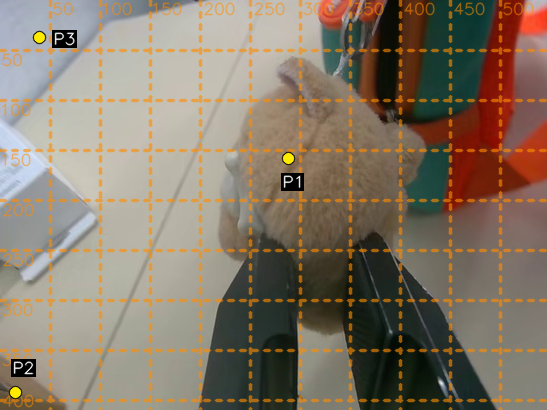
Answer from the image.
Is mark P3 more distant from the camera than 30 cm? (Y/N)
Y

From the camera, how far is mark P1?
8.1 cm

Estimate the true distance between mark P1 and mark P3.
77.6 cm

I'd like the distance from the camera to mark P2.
22.4 cm

